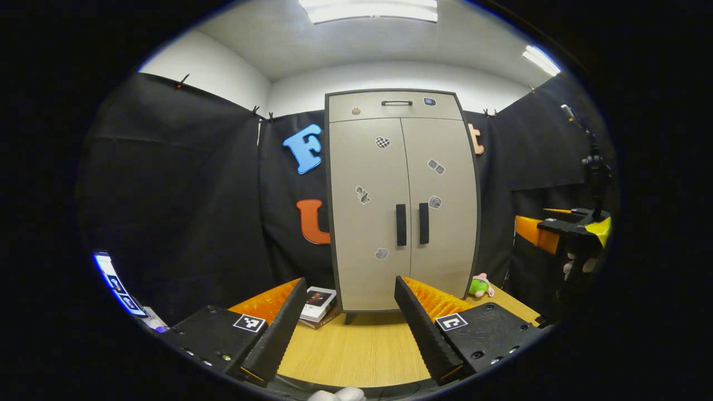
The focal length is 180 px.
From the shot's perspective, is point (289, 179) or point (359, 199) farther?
point (289, 179)

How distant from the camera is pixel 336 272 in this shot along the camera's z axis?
1.891ft

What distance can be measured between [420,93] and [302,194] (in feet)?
2.89

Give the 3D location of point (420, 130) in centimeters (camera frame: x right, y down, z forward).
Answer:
(23.4, -28.7, 54.1)

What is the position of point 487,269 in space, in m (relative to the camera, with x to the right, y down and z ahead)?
(0.877, 0.500, 0.847)

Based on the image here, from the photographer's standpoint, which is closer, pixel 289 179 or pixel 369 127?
pixel 369 127

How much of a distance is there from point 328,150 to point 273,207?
0.68 metres

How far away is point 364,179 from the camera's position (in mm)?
553

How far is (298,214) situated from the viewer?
41.34 inches

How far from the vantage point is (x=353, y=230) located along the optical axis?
0.56 metres

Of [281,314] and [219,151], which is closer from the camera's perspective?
[281,314]

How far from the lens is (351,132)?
0.56 metres

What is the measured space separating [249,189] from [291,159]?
13.68 inches

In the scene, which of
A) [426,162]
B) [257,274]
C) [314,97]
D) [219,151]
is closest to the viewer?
[426,162]

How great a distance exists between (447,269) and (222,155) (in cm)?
122.0

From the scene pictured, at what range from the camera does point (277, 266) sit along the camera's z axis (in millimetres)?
1039

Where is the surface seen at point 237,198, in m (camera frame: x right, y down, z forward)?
(-0.647, -0.026, 0.845)

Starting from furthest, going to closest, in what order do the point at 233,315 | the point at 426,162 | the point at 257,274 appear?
the point at 257,274
the point at 426,162
the point at 233,315

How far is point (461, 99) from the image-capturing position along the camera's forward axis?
3.847ft

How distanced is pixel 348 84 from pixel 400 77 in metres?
0.55

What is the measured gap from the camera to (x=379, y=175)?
551mm

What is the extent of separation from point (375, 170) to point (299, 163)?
2.199 ft

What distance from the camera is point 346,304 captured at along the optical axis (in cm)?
58.2
